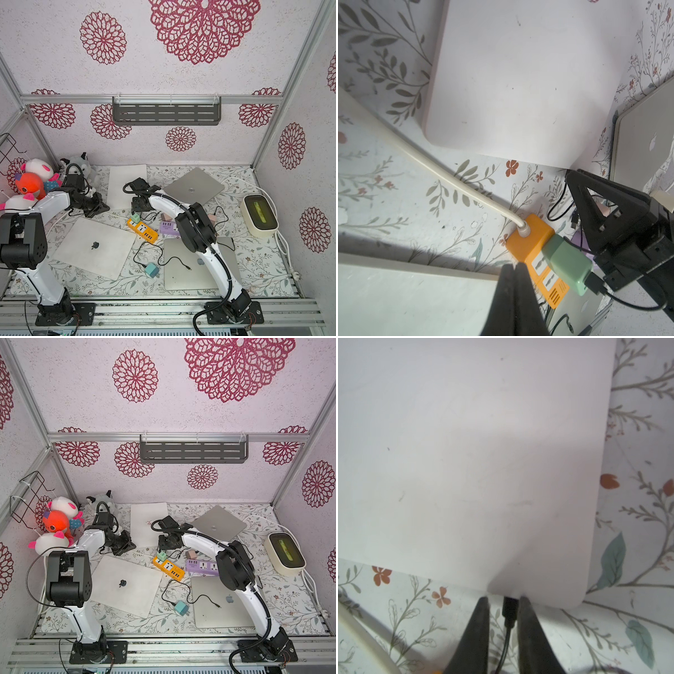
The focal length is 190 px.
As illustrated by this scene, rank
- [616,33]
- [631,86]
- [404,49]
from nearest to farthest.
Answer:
[404,49] → [616,33] → [631,86]

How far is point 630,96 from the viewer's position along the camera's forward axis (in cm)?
25.7

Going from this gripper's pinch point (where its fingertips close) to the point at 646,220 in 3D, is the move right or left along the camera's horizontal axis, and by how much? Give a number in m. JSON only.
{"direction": "right", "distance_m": 0.120}

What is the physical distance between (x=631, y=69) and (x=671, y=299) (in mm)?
243

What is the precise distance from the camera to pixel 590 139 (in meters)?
0.21

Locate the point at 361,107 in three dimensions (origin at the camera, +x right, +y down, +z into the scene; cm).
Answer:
(-7.0, -2.8, 9.6)

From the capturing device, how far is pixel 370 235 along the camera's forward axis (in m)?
0.12

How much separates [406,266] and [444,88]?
11.3cm

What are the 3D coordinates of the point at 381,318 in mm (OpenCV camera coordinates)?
(-81, 93, 130)

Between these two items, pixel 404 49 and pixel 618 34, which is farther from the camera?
pixel 618 34

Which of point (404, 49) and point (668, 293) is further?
point (668, 293)

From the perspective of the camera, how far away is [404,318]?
14.0 cm

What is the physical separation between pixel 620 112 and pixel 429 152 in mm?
259

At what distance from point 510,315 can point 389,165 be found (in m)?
0.10

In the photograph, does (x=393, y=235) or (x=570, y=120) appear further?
(x=570, y=120)

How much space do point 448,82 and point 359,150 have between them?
0.06m

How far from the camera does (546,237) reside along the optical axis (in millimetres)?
188

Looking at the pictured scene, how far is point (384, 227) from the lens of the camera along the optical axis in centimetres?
12.1

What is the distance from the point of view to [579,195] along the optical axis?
0.671ft

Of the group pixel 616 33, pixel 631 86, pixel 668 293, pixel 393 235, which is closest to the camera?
pixel 393 235

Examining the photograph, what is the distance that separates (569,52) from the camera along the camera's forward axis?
0.15 m

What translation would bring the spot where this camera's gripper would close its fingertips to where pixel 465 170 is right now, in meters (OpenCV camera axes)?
(-0.036, -0.048, 0.047)

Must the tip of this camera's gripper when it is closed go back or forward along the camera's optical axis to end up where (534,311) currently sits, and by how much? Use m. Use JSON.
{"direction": "back", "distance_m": 0.031}

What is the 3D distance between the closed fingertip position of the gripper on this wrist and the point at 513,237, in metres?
0.10

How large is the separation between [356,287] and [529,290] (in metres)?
0.11

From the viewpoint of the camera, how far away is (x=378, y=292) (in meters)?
0.12

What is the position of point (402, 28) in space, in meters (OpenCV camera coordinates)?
(-0.051, -0.065, 0.096)
